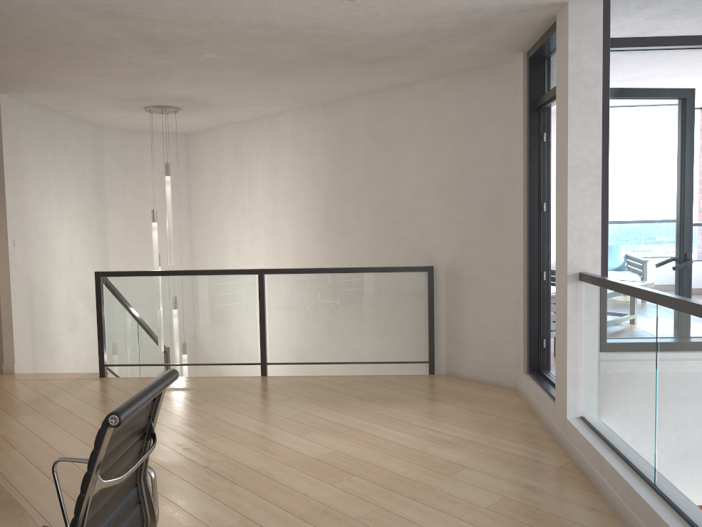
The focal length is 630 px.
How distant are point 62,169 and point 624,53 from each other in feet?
19.5

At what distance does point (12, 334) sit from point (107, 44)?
324cm

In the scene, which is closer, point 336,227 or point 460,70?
point 460,70

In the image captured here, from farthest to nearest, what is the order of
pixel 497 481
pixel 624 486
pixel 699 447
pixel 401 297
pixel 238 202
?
pixel 238 202, pixel 401 297, pixel 497 481, pixel 624 486, pixel 699 447

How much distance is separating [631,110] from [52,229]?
19.3ft

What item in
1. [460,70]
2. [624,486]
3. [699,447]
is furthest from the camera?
[460,70]

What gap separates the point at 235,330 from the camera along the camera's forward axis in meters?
5.90

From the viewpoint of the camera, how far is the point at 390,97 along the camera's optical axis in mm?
6128

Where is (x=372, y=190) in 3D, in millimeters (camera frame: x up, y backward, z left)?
(736, -6392, -216)

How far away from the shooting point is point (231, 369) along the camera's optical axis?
8575 mm

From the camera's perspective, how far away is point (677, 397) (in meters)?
2.64

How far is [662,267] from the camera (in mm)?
3971

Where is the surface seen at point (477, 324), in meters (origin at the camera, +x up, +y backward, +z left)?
(-0.54, -5.55, -1.11)

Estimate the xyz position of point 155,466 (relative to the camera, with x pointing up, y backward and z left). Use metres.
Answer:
(-1.21, -3.77, 1.17)

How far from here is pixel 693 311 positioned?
2455 millimetres

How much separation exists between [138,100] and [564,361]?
488 cm

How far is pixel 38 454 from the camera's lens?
400cm

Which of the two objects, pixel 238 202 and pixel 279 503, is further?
pixel 238 202

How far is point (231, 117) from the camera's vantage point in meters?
7.65

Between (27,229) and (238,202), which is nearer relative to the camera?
(27,229)

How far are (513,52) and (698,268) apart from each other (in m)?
2.10

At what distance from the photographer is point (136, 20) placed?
391 cm

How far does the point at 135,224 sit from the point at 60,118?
73.3 inches
